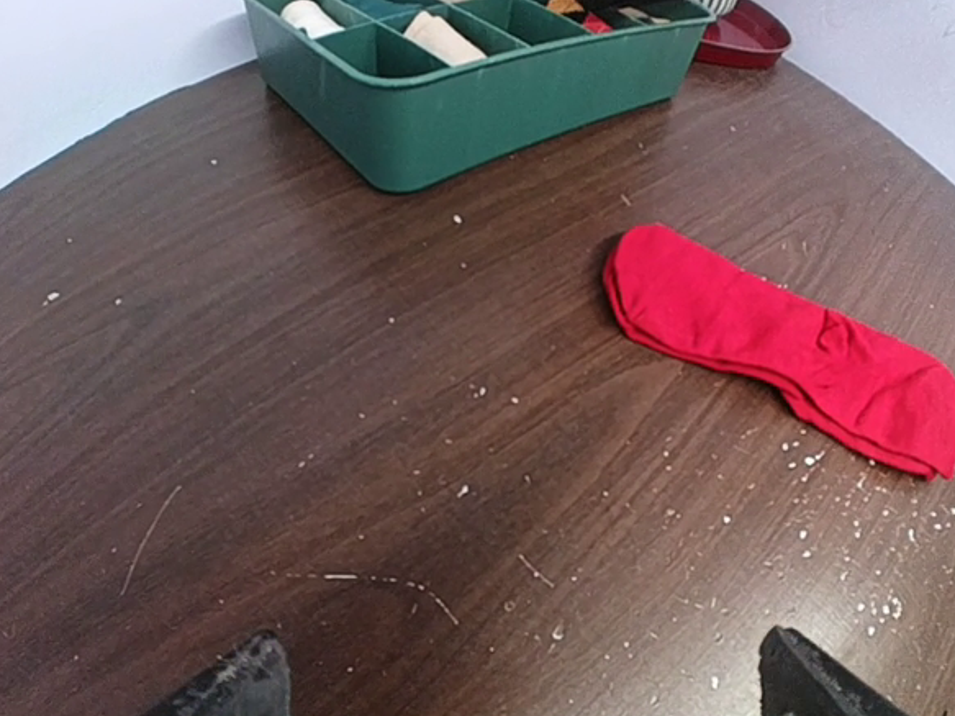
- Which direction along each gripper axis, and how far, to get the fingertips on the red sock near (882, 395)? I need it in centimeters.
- 20.0 centimeters to the right; 3.0 centimeters down; 17.9 centimeters forward
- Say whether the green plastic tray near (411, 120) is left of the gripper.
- yes
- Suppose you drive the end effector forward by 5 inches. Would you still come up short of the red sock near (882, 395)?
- yes
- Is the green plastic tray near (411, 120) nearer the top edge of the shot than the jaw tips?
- yes
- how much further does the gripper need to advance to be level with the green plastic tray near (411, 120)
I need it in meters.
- 0.226 meters
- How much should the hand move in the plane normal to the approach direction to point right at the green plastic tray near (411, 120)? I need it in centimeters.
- 6.0 centimeters to the left; 10.2 centimeters up
